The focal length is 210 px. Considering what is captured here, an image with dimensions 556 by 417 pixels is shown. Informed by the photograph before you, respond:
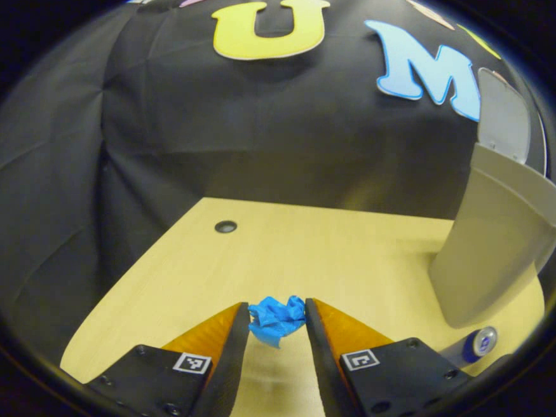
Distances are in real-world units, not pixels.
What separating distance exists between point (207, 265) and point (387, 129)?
55.3 centimetres

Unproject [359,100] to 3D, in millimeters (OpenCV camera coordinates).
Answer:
(199, -297, 396)

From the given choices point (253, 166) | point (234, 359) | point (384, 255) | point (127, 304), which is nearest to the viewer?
point (234, 359)

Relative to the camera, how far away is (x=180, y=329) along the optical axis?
0.240 metres

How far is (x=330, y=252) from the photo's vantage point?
1.403 ft

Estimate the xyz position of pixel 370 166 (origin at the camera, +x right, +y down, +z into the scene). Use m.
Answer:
(0.242, -0.125, 0.476)

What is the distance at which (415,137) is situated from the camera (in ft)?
1.336

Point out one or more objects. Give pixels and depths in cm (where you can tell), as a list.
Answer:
- grey bin (487, 253)
- pop can (477, 344)
- wooden desktop (261, 260): 40.2 cm
- blue crumpled paper (277, 319): 11.7 cm

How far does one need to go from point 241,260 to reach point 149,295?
20.8cm

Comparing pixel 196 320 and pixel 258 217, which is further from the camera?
pixel 258 217

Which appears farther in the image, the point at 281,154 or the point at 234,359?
the point at 281,154

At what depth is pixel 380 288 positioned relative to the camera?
328 mm

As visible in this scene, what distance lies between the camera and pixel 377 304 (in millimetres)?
297

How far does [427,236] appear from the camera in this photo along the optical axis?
461 mm

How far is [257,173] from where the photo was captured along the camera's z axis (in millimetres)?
540

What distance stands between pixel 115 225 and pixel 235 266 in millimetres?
629

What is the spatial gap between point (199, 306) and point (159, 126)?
1.869ft

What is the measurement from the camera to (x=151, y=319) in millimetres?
244
